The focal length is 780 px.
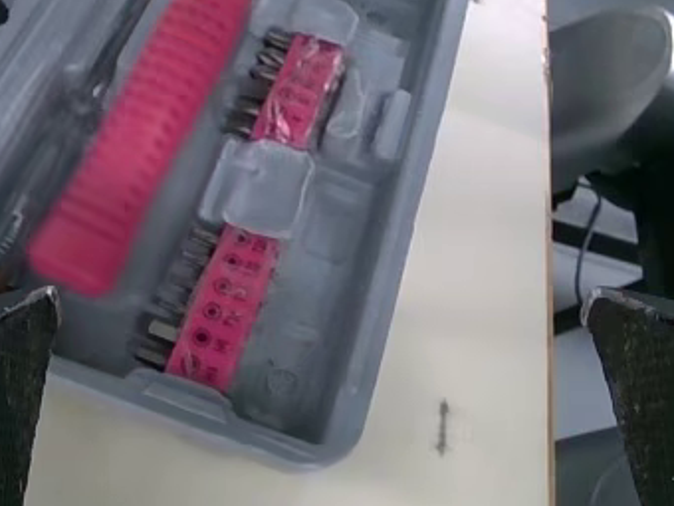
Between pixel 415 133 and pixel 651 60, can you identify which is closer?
pixel 415 133

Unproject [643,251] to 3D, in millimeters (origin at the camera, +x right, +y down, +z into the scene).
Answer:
(150, -2, 404)

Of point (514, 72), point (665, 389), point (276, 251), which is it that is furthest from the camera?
point (514, 72)

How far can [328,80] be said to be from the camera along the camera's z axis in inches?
9.45

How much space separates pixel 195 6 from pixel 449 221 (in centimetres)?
10.1

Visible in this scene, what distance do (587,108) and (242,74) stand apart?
25.6 centimetres

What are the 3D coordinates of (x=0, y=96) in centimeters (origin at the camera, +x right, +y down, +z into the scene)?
(-9.1, -4.3, 20.5)

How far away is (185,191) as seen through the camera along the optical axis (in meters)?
0.216

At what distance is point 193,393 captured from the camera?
0.179 metres

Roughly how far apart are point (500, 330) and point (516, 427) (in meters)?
0.029

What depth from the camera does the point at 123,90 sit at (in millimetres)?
208

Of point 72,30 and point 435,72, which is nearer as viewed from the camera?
point 72,30

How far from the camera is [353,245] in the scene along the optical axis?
224 millimetres

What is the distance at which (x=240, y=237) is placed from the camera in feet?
0.673

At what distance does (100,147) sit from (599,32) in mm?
330

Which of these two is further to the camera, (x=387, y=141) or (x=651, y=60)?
(x=651, y=60)

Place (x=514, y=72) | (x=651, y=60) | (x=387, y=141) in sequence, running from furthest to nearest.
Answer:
(x=651, y=60) > (x=514, y=72) > (x=387, y=141)

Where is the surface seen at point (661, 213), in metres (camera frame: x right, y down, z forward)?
(0.156, -0.020, 0.397)

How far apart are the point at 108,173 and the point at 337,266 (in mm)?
67

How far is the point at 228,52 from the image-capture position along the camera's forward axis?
22.6cm

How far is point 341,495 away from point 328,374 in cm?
3.0

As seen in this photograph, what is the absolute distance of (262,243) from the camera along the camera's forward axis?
0.206 metres

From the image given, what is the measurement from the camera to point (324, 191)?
22.6cm
